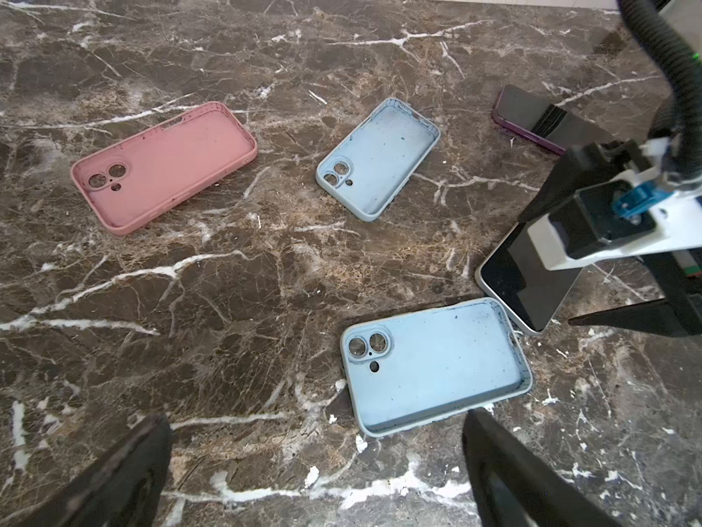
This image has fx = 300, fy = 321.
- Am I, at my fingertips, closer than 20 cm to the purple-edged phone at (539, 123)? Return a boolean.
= false
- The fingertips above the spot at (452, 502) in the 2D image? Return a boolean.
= true
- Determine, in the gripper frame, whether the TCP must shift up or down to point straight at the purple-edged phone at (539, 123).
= up
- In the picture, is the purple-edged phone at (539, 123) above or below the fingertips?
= above
